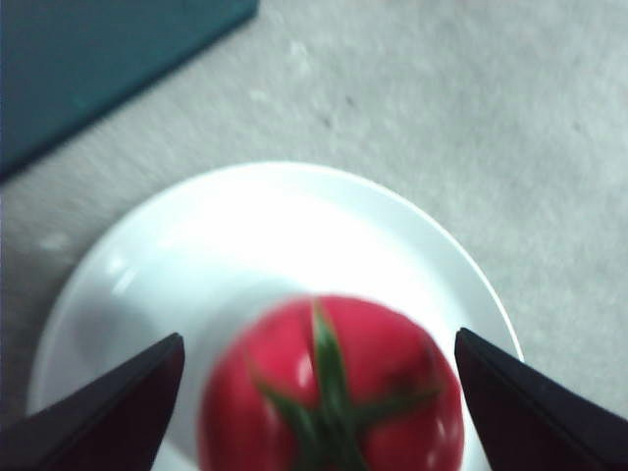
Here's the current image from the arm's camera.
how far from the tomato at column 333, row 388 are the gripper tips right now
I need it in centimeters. 1.3 cm
